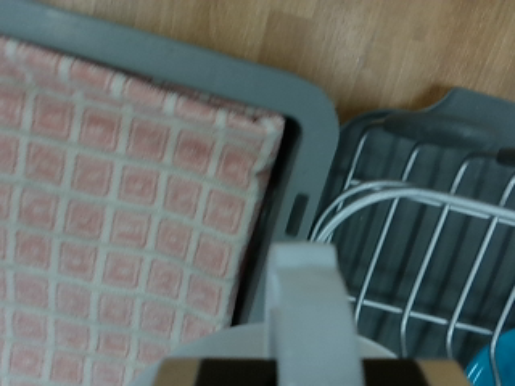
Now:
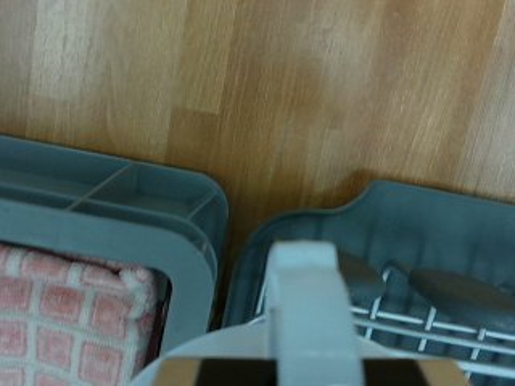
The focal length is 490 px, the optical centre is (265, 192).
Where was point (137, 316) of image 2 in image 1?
[259, 169]
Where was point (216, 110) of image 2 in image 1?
[310, 15]
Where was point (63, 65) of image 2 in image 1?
out of view
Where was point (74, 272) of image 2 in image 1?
[222, 114]
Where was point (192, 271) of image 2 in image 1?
[323, 120]
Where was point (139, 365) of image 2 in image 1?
[257, 214]
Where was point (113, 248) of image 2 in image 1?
[258, 94]
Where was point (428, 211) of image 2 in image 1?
[500, 120]
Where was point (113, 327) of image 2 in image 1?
[239, 177]
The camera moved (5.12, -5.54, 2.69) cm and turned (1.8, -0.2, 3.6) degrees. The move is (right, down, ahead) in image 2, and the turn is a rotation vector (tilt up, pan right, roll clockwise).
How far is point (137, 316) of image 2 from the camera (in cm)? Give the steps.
In image 1: (259, 169)
Lens distortion: small
With the camera's turn undone = (259, 169) rotated by (-1.8, 0.2, -3.6) degrees = (260, 185)
Shift in y = 185 - 316 = -131 px
Pixels from centre = 185 - 192 = -7 px
Depth = (focal length × move down - pixels from centre × move ahead) / shift = (490 × (-5.54) - (-7) × 2.69) / (-131) = (-2714.6 - (-18.83)) / (-131) = -2695.77 / (-131) = 20.6 cm
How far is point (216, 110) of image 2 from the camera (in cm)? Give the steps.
In image 1: (310, 15)
Lens distortion: small
With the camera's turn undone = (310, 15) rotated by (-1.8, 0.2, -3.6) degrees = (301, 30)
Shift in x = 301 - 216 = 85 px
Pixels from centre = 301 - 265 = 36 px
Depth = (focal length × move right - pixels from centre × move ahead) / shift = (490 × 5.12 - 36 × 2.69) / 85 = (2508.8 - 96.84) / 85 = 2411.96 / 85 = 28.4 cm
